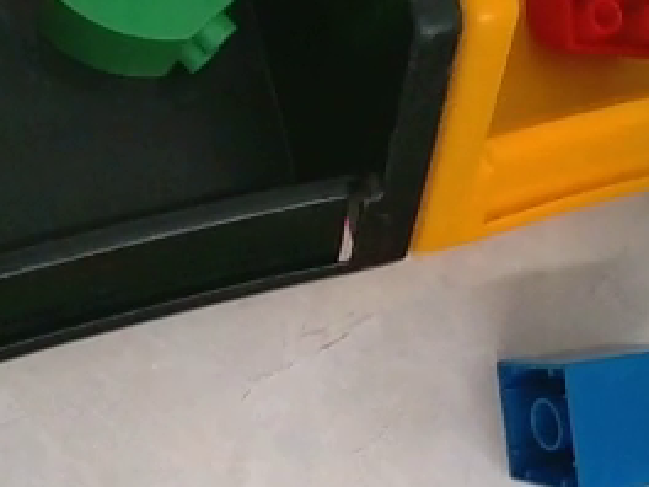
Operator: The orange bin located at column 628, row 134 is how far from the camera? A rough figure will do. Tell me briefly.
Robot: It's 228 millimeters away.
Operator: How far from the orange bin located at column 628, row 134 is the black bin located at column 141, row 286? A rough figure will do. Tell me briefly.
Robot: ~115 millimeters
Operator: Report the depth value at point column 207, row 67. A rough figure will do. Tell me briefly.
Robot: About 240 millimeters.
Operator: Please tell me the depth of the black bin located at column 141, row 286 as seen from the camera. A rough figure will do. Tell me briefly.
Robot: Somewhere near 194 millimeters.
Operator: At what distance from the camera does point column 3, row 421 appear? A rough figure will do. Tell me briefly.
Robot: 218 millimeters, roughly.
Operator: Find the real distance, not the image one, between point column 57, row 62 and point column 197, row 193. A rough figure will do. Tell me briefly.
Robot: About 46 millimeters apart.
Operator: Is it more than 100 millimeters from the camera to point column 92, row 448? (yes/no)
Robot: Yes.
